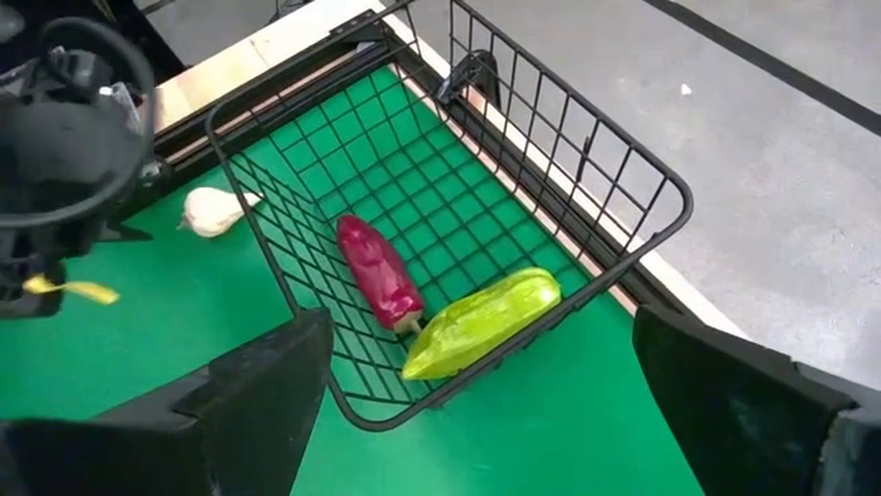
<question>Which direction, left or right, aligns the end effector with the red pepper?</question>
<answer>left</answer>
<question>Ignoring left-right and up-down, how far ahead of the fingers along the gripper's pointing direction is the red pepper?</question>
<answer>24.4 centimeters</answer>
